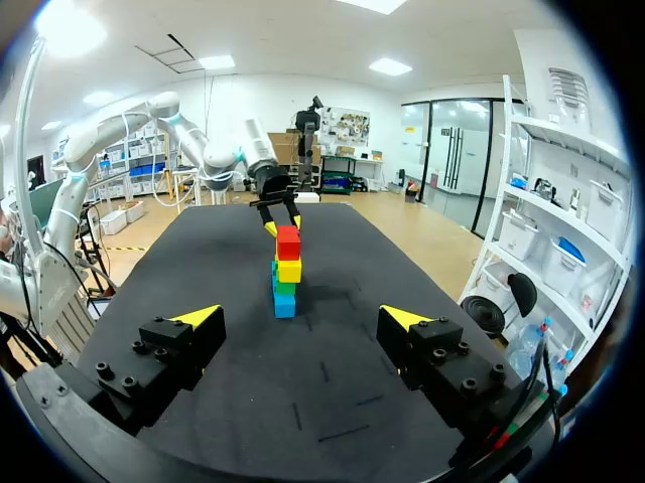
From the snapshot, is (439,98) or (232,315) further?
(439,98)

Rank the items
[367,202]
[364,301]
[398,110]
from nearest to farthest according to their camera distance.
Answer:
[364,301]
[367,202]
[398,110]

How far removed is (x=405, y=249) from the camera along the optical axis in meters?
2.193

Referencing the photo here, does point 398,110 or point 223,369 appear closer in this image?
point 223,369

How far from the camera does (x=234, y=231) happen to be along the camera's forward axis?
589 millimetres

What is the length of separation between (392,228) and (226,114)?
387.1cm

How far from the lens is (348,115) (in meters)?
4.178

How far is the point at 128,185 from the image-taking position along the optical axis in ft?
10.127

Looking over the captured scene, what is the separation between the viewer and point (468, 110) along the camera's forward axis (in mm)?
2492

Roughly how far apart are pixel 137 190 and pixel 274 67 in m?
3.858

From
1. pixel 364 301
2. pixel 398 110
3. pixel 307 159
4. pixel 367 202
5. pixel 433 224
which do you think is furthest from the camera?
pixel 398 110

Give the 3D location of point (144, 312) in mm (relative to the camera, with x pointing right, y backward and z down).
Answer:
(-281, -268, 136)

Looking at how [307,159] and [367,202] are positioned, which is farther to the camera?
[367,202]

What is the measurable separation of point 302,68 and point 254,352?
4.654 metres

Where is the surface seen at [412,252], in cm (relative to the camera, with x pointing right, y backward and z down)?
(114.6, -213.5, 20.1)

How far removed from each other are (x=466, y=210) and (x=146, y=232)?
494.1 cm

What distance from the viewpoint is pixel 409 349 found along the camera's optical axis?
66mm

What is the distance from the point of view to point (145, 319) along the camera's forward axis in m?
0.255

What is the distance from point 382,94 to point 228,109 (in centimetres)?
354.3

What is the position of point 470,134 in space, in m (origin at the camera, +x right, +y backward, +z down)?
(2.836, -2.614, -1.747)

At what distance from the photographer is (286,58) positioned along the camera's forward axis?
2.878 metres

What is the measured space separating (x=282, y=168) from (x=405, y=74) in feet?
14.030

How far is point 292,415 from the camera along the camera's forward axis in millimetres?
169
